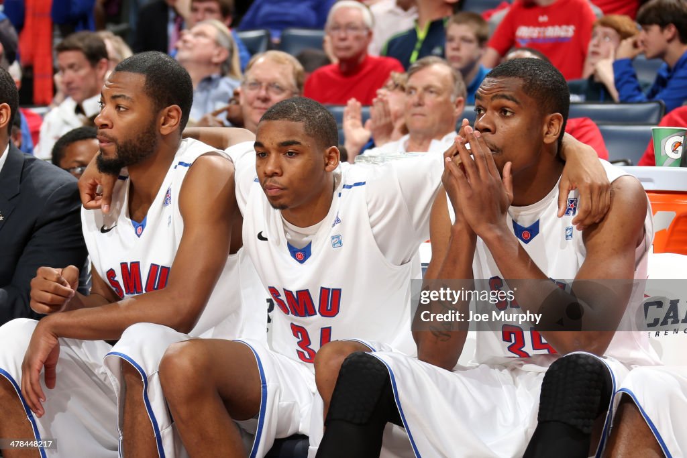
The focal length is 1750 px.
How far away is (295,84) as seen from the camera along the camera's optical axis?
1020 centimetres

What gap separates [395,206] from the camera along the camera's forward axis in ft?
18.3

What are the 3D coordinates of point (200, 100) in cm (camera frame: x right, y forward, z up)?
(-100, 1227, 90)

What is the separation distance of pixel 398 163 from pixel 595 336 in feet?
3.56

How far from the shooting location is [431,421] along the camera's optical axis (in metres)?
4.74

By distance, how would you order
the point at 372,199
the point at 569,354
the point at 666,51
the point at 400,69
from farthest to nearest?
the point at 400,69
the point at 666,51
the point at 372,199
the point at 569,354

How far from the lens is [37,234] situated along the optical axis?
251 inches

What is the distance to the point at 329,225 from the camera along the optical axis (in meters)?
5.68

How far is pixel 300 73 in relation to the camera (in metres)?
10.3

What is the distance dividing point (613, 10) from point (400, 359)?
933cm

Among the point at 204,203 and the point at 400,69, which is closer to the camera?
the point at 204,203

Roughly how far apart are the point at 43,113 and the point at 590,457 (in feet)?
31.4

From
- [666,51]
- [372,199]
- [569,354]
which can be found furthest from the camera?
[666,51]

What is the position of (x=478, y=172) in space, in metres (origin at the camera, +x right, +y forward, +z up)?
(0.39, 5.00, 0.16)

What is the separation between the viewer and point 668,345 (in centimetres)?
559

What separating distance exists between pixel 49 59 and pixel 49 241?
8595 mm

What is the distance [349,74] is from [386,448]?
310 inches

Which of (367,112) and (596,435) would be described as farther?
(367,112)

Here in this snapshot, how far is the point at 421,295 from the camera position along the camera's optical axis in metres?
5.25

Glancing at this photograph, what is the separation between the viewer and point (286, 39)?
14.8 m

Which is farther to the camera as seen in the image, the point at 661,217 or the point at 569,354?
the point at 661,217

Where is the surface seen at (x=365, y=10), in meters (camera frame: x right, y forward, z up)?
(0.16, 12.70, 1.59)

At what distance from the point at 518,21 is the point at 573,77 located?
62cm
